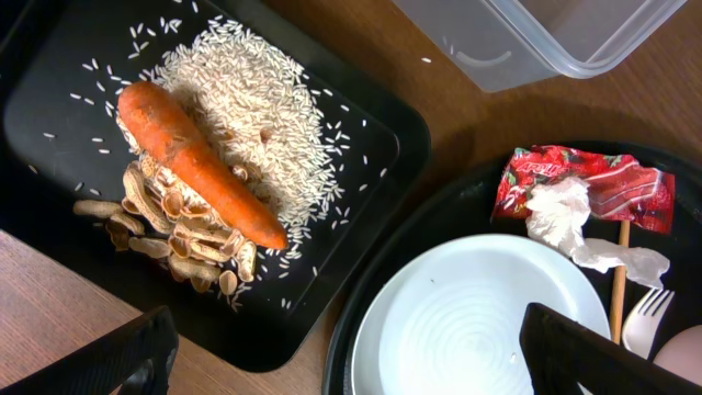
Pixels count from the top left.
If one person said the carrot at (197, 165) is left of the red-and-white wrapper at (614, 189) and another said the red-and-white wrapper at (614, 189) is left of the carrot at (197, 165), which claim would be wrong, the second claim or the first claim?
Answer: the second claim
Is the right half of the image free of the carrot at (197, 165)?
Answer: yes
